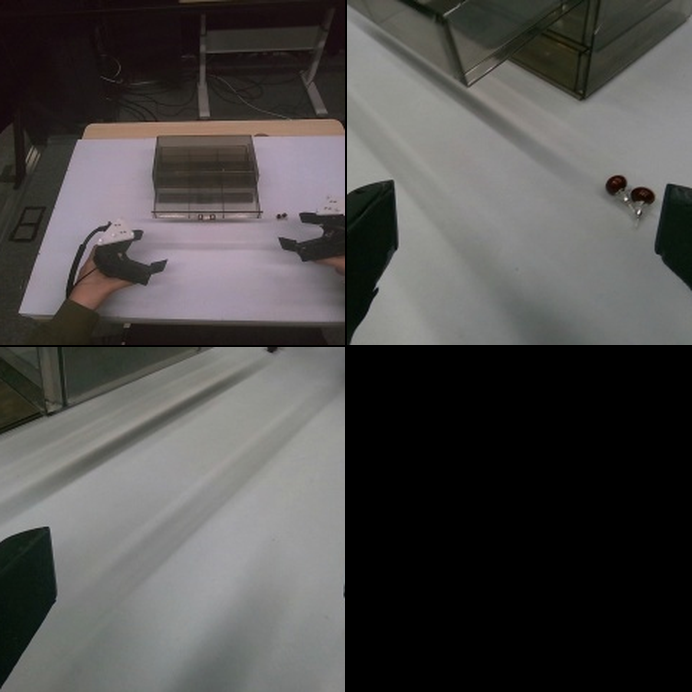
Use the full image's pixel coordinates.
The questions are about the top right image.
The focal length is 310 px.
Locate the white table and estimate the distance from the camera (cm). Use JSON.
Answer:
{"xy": [492, 273], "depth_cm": 14.7}

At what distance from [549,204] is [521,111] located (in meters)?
0.072

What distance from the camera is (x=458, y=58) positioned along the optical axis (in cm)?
11.8

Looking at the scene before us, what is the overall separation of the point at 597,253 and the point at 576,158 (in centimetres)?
5.7

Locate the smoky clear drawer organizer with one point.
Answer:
(528, 36)

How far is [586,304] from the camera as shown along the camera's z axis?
5.42 inches

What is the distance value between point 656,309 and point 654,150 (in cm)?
8.9

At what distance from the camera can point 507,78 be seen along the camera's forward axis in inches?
9.00

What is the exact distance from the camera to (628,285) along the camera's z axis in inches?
5.57

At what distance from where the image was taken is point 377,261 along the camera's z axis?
0.075 m

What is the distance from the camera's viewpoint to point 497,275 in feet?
0.480

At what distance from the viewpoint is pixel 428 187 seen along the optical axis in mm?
177

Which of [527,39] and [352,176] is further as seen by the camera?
[352,176]

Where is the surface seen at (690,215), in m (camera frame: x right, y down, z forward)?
(0.041, 0.010, 0.080)

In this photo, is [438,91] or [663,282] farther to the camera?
[438,91]

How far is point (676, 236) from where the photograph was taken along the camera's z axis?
0.278ft

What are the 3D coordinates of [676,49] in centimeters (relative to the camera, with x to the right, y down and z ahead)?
(11.6, -9.1, 23.9)

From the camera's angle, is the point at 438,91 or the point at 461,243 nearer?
the point at 461,243

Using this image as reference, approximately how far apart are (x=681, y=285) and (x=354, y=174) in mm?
183
